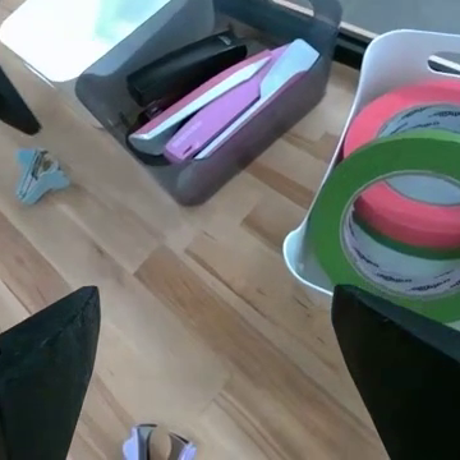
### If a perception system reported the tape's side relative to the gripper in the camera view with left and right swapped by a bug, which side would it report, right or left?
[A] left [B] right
[A]

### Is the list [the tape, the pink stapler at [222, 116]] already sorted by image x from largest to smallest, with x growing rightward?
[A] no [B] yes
[B]

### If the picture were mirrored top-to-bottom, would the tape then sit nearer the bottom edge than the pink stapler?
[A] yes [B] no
[B]

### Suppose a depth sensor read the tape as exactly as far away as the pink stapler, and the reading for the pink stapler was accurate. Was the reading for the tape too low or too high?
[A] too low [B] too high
[B]

